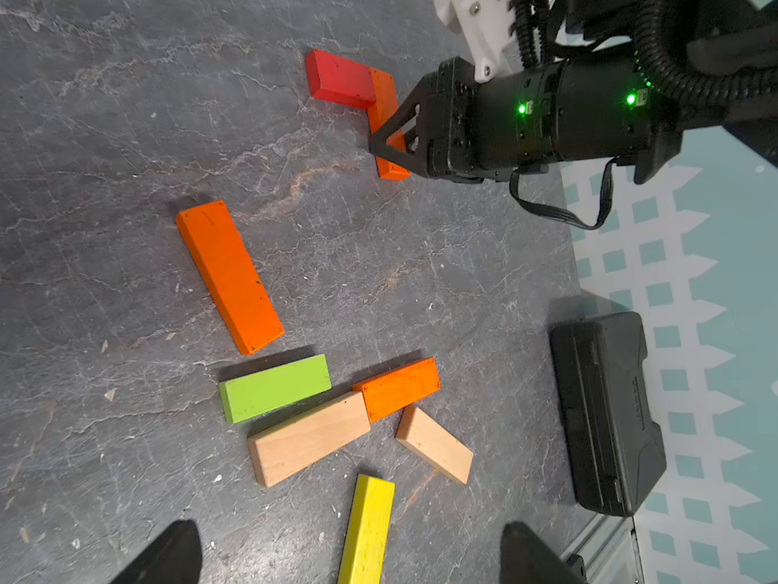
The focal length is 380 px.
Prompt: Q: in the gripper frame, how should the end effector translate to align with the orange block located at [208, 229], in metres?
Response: 0.083 m left, 0.035 m up

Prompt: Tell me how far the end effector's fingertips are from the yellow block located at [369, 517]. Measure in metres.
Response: 0.199 m

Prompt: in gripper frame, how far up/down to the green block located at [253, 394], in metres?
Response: 0.053 m down

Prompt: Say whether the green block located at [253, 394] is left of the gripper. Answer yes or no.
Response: Yes

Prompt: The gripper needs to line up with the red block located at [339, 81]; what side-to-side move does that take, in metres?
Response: 0.005 m left

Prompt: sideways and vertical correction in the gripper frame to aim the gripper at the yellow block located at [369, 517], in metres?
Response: 0.018 m right, 0.152 m down

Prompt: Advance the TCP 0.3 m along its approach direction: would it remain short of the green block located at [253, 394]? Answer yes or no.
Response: No

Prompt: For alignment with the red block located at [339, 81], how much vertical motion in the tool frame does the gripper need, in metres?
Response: 0.118 m up

